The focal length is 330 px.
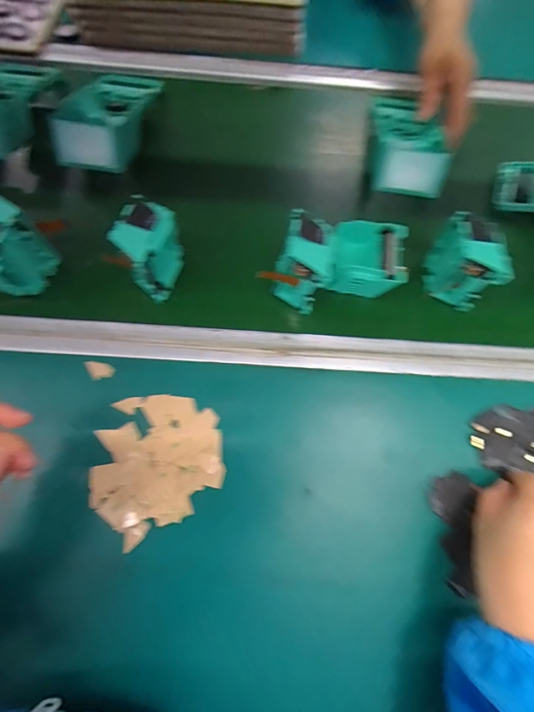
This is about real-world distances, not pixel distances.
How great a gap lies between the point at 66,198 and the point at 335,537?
0.49 m

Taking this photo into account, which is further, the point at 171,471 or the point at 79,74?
the point at 79,74

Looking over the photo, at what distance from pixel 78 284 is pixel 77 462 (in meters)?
0.19

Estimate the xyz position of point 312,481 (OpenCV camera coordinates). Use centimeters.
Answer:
(4.2, 11.6, 30.7)

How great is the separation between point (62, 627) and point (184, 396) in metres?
0.21

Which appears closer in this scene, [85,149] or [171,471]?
[171,471]

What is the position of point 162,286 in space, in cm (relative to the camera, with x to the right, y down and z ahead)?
(-11.3, -7.6, 36.3)

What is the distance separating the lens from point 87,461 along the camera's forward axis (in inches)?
12.12

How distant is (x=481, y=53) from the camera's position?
523 mm

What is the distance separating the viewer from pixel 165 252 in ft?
1.18

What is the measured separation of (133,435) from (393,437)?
246mm

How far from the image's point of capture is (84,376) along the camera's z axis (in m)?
0.33

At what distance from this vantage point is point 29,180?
42.6 centimetres

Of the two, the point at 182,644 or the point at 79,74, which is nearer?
the point at 182,644

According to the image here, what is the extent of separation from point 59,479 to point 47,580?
0.08 meters

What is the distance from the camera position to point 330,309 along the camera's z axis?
38.8cm

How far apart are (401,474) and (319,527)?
8.9cm

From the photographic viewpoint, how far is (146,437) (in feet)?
1.02

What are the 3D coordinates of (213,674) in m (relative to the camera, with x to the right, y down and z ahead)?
(-0.041, 0.248, 0.259)

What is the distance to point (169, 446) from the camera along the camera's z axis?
12.06 inches

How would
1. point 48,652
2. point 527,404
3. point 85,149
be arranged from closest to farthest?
point 48,652
point 527,404
point 85,149

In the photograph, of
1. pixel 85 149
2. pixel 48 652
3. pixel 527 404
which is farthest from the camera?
pixel 85 149

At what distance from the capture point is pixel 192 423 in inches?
12.49
